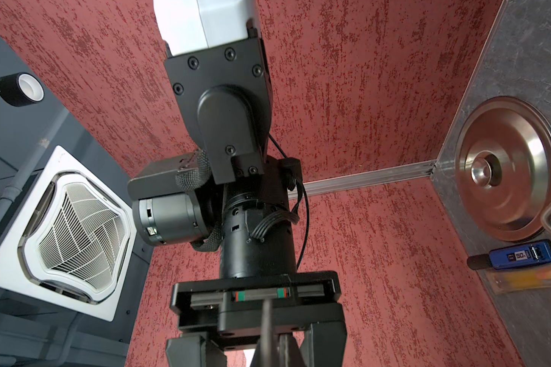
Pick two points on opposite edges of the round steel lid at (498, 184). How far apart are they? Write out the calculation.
True size ≈ 25.1 cm
Opposite edges: (478, 226), (535, 109)
Apparent size = √((535 - 478)² + (226 - 109)²) = 130 px
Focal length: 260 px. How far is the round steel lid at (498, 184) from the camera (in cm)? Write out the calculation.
Depth = focal length × true size / apparent size = 260 × 25.1 / 130 = 50.2 cm
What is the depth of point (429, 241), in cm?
71.9
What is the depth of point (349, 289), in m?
0.687
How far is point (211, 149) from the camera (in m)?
0.158
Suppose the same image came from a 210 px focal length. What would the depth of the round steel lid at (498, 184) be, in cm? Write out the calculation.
Depth = focal length × true size / apparent size = 210 × 25.1 / 130 = 40.5 cm
